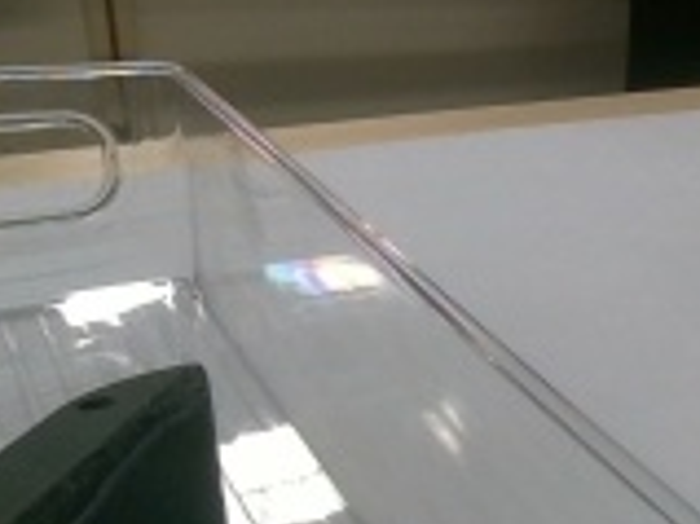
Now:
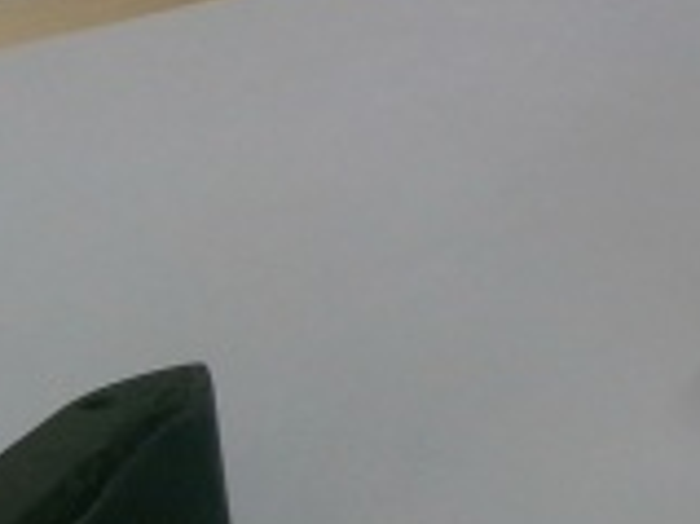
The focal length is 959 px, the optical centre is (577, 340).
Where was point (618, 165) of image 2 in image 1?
out of view
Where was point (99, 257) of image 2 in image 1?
[690, 219]
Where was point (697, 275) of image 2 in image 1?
out of view
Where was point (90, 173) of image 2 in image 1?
[667, 182]
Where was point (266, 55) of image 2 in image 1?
out of view
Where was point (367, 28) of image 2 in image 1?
out of view
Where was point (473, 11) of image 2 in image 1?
out of view
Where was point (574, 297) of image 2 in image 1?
out of view
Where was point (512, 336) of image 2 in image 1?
out of view
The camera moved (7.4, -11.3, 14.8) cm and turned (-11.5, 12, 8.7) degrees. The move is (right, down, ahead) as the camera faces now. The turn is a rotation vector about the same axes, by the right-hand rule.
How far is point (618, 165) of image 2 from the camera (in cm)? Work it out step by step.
Same point in image 1: out of view, so can't triangulate
Estimated depth ≈ 31.4 cm
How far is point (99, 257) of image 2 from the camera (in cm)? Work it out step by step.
Same point in image 1: (690, 219)
Lens distortion: small
Without the rotation = (690, 219) rotated by (11.5, -12, -8.7) degrees = (453, 15)
Parallax in x = 453 - 99 = 354 px
Pixels from centre = 453 - 577 = -124 px
Depth = (focal length * move right - pixels from centre * move ahead) / parallax = (959 * 7.4 - (-124) * 14.8) / 354 = (7096.6 - (-1835.2)) / 354 = 8931.8 / 354 = 25.2 cm
